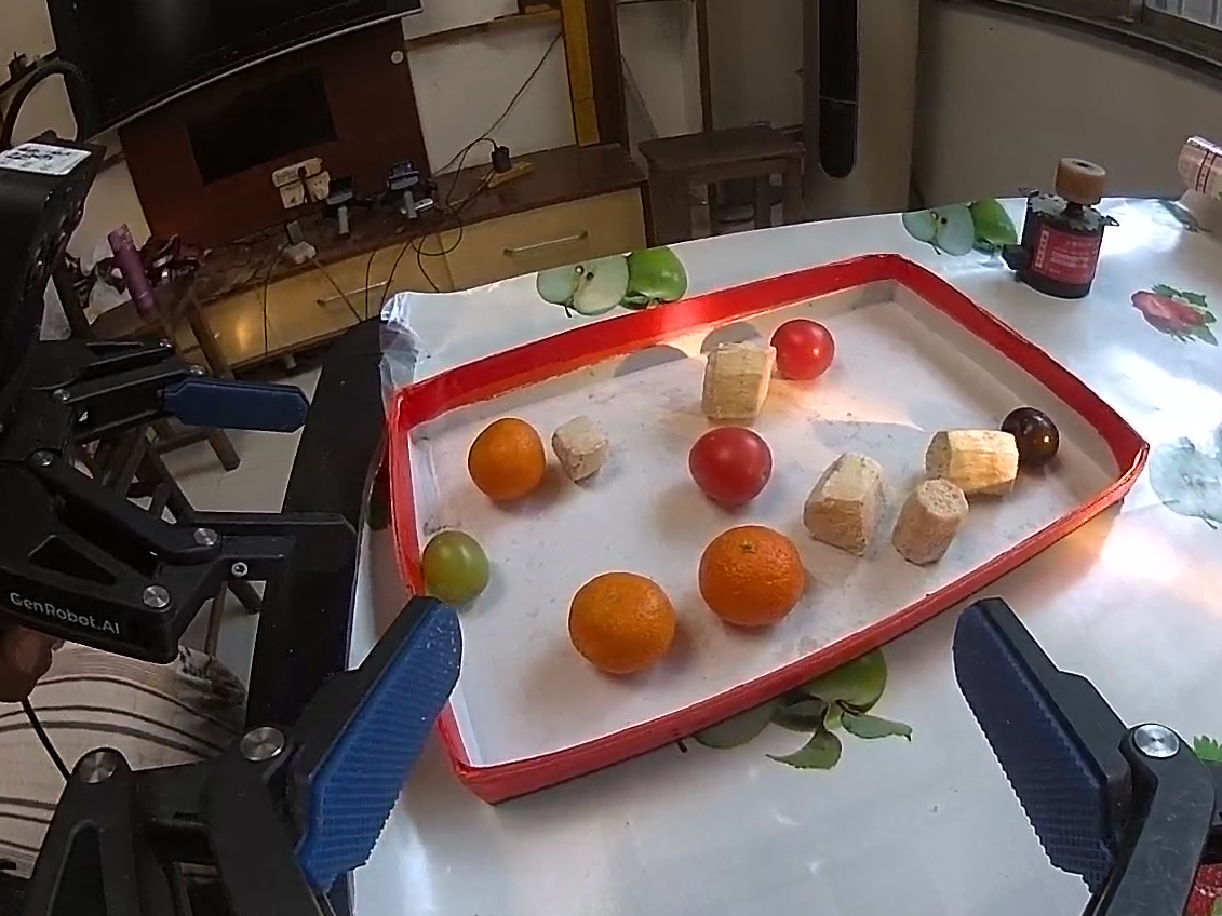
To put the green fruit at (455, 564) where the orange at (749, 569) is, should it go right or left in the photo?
Right.

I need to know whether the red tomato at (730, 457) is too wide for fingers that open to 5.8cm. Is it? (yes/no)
No.

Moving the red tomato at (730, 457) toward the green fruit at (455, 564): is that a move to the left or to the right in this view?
Left.

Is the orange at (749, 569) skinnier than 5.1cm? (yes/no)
Yes.

